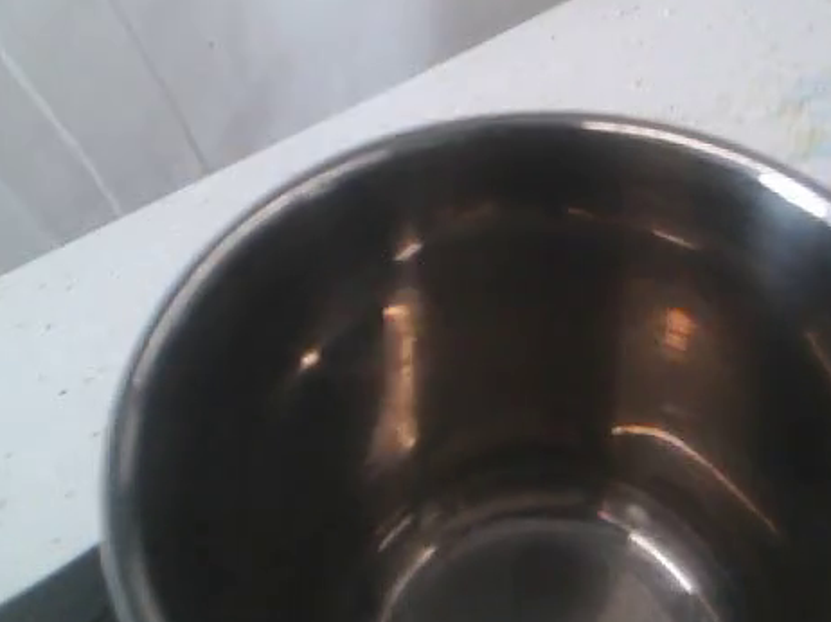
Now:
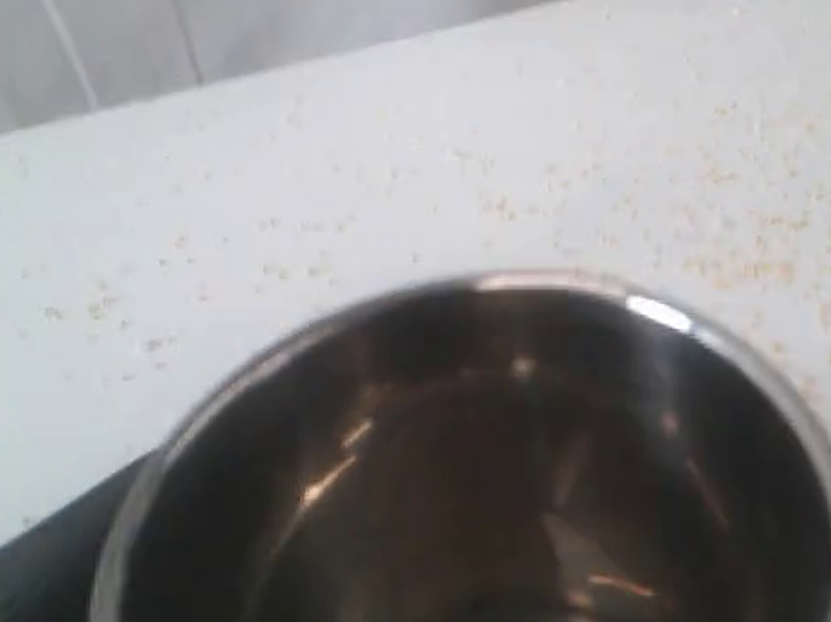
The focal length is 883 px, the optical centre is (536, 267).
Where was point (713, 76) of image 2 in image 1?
[651, 81]
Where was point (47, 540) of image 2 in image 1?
on the gripper
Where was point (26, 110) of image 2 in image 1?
[59, 223]
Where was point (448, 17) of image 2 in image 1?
[414, 59]
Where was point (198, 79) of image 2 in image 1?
[203, 163]
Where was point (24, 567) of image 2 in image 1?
on the gripper
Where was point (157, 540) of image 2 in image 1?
on the gripper
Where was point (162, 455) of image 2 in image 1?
on the gripper
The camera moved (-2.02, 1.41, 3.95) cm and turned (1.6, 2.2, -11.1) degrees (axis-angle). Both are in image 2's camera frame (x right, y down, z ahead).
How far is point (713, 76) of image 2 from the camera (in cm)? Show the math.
In image 1: (651, 81)
Lens distortion: small
Without the rotation = (651, 81) rotated by (-1.6, -2.2, 11.1) degrees = (647, 129)
Disparity in x = 647 - 713 = -66 px
Pixels from centre = 647 - 536 = 111 px
Depth = (focal length · move right - pixels from centre · move ahead) / disparity = (883 · (-2.02) - 111 · 3.95) / (-66) = (-1783.66 - 438.45) / (-66) = -2222.11 / (-66) = 33.7 cm
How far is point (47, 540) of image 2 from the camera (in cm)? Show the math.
In image 1: it moves with the camera, so can't triangulate
Depth ≈ 9.0 cm
